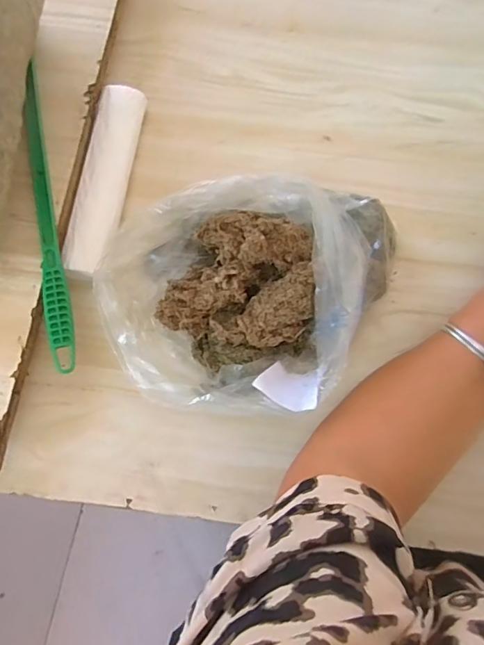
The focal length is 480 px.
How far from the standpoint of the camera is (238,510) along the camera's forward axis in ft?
1.251

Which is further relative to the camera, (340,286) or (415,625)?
(340,286)

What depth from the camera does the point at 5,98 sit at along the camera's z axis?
34.1 cm

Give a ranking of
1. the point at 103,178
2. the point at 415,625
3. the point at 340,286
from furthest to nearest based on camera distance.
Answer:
1. the point at 103,178
2. the point at 340,286
3. the point at 415,625

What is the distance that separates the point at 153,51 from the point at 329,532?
1.602 ft

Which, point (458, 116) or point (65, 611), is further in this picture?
point (65, 611)

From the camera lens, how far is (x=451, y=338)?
36.4 cm

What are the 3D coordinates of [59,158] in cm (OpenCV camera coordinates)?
(-16.0, -14.4, 42.4)

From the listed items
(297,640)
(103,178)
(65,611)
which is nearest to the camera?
(297,640)

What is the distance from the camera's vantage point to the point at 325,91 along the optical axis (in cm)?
49.4

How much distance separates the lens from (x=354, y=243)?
1.186ft

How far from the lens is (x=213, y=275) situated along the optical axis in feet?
1.232

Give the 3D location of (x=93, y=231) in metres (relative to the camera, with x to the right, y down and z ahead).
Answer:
(-0.131, -0.080, 0.425)

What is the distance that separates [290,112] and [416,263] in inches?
7.64

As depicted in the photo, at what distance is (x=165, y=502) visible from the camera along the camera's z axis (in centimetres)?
38.6

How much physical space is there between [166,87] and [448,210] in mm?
303

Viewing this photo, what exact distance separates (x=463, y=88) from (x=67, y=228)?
0.411 meters

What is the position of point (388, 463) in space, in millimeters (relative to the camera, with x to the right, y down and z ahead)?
(97, 93, 319)

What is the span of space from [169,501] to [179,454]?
0.037 meters

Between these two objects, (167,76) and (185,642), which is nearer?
(185,642)

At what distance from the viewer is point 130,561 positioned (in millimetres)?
1012

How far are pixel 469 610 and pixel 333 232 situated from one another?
0.242m

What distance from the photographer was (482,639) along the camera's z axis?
0.693ft
